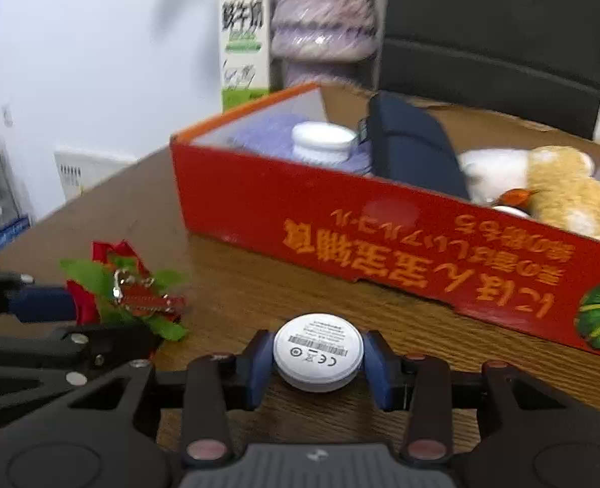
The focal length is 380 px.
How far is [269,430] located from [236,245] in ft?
0.440

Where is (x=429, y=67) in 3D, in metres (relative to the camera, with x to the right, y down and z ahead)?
(0.139, -0.194, 0.359)

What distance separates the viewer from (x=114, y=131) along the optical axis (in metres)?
0.806

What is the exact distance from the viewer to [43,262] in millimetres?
239

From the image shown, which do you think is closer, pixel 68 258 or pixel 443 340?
pixel 443 340

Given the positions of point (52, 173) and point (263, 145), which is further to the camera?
point (52, 173)

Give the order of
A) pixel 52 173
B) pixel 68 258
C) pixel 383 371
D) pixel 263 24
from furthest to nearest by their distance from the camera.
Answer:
pixel 52 173, pixel 263 24, pixel 68 258, pixel 383 371

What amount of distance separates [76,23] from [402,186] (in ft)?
3.122

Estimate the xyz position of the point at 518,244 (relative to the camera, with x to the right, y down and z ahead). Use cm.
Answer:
(10.1, 0.0, 15.2)

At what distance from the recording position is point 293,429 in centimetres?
14.2

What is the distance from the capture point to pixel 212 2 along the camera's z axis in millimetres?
536

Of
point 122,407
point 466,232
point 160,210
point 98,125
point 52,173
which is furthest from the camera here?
point 52,173

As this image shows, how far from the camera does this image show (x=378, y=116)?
24.4 centimetres

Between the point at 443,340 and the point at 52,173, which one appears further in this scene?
the point at 52,173

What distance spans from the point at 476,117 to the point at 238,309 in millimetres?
294

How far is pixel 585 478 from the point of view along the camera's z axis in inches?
1.43

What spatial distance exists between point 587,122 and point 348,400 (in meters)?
0.373

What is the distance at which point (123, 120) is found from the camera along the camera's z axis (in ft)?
2.536

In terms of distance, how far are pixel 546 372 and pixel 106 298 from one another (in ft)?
0.716

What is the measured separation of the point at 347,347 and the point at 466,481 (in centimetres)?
10.2

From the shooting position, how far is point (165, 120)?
2.352ft

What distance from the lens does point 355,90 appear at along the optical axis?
14.79 inches

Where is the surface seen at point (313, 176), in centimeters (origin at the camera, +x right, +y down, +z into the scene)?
(0.7, -3.4, 18.7)
